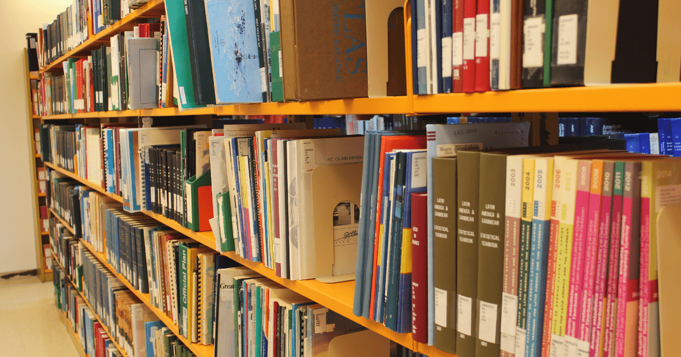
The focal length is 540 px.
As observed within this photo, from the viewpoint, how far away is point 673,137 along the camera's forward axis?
116 centimetres

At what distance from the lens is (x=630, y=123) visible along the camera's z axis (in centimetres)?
157

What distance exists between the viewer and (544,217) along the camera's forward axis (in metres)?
0.66

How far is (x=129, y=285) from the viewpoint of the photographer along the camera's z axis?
2439mm

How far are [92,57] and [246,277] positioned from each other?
1883 mm

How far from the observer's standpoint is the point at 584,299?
63 cm

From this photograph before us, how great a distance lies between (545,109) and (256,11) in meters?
0.79

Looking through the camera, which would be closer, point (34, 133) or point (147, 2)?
point (147, 2)

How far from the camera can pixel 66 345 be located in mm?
3787

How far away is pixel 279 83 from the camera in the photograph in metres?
1.14

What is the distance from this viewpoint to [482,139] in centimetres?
84

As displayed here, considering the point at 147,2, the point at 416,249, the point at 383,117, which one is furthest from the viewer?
the point at 383,117

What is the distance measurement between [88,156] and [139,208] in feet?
3.26

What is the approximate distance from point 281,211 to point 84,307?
9.31 ft

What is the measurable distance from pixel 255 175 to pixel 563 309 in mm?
832

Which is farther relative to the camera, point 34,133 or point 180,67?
point 34,133

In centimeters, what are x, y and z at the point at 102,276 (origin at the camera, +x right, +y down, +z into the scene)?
(-128, 53, 293)

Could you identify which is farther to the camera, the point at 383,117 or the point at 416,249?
the point at 383,117

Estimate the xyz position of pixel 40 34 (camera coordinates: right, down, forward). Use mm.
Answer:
(-2400, -1153, 4352)

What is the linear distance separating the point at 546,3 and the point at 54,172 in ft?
15.0

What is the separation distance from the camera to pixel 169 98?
1.89 meters

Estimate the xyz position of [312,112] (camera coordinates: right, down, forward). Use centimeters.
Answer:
(-6, -13, 108)

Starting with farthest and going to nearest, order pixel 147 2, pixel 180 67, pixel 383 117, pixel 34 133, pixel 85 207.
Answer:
pixel 34 133 > pixel 85 207 > pixel 383 117 > pixel 147 2 > pixel 180 67
